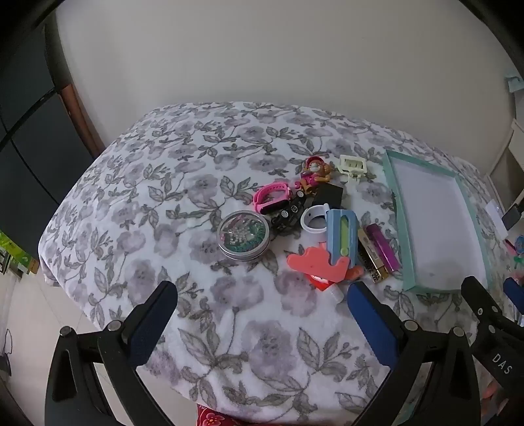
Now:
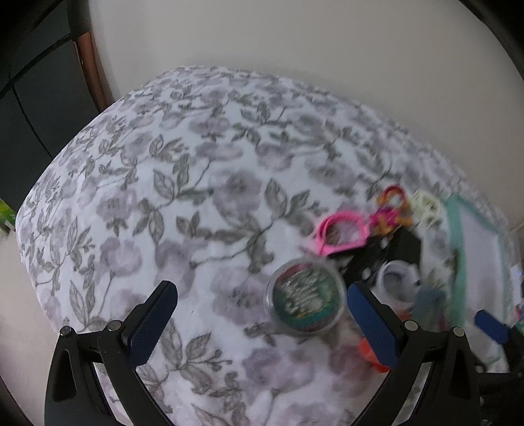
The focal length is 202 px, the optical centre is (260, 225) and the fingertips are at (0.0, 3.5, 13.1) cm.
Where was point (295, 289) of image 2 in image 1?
[235, 230]
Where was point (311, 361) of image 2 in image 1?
[260, 283]
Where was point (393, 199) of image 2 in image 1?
[313, 165]
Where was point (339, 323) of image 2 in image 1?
[277, 255]
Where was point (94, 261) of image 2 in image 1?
[113, 250]
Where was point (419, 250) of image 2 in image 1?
[341, 196]
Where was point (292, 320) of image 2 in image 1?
[234, 248]
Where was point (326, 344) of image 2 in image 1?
[269, 270]
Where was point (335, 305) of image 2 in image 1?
[261, 235]
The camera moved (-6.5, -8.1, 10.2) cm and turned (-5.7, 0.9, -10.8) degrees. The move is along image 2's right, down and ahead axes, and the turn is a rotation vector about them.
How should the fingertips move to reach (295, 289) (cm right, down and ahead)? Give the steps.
Match in image 1: (235, 230)
Lens distortion: small
With the camera's turn undone = (235, 230) rotated by (5.7, -0.9, 10.8) degrees = (233, 205)
Parallax in y = 205 − 289 = -84 px
Pixels from centre = 205 − 225 = -20 px
Depth = (focal length × move down − pixels from centre × move ahead) / parallax = (202 × (-8.1) − (-20) × 10.2) / (-84) = (-1636.2 − (-204)) / (-84) = -1432.2 / (-84) = 17.1 cm
Right of the camera ≈ 3.1 cm
Down from the camera ≈ 5.7 cm
Offset = (right, down, depth) − fingertips = (3.1, 5.7, 17.1) − (0.0, 3.5, 13.1) = (3.1, 2.2, 4.0) cm
Between the fingers? no
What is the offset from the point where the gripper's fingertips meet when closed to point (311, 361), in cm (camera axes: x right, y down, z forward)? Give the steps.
Match in image 1: (260, 283)
Lens distortion: too large to triangulate
Estimated depth ≈ 15.4 cm
Right of the camera ≈ 4.8 cm
Down from the camera ≈ 12.9 cm
Offset = (right, down, depth) − fingertips = (4.8, 12.9, 15.4) − (0.0, 3.5, 13.1) = (4.8, 9.4, 2.3) cm
Between the fingers? no
